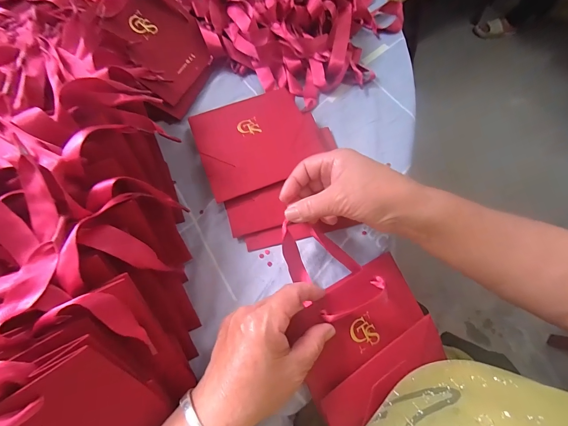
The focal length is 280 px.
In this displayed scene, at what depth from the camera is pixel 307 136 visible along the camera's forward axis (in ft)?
1.154

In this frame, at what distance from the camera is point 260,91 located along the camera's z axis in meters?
0.413

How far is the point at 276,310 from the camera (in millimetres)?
215

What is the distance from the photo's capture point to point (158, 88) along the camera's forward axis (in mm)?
379

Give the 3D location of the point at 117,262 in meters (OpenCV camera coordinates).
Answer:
(-0.127, 0.037, 0.216)

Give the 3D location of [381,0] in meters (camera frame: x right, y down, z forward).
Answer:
(0.178, -0.386, 0.515)

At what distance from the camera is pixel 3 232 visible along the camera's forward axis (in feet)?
0.655

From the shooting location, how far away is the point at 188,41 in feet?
1.361

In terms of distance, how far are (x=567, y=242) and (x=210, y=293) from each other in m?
0.321

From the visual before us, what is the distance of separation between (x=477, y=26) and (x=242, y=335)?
2.611m

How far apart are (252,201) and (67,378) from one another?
21.0 centimetres

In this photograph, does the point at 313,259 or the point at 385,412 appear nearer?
the point at 385,412

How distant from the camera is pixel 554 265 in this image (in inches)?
9.08

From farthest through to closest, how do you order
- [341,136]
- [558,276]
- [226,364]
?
1. [341,136]
2. [558,276]
3. [226,364]

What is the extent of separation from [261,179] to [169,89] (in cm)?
19.3

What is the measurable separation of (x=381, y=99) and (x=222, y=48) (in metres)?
0.242

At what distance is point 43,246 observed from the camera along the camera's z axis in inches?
8.08

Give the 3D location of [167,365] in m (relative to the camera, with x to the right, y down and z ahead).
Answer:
(-0.093, 0.122, 0.227)

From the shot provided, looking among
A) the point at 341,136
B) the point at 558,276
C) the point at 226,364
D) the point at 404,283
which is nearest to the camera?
the point at 226,364

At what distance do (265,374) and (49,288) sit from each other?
161mm

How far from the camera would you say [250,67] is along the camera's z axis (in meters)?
0.430

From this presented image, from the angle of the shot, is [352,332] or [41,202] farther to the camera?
[352,332]

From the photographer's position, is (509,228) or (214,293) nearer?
(509,228)
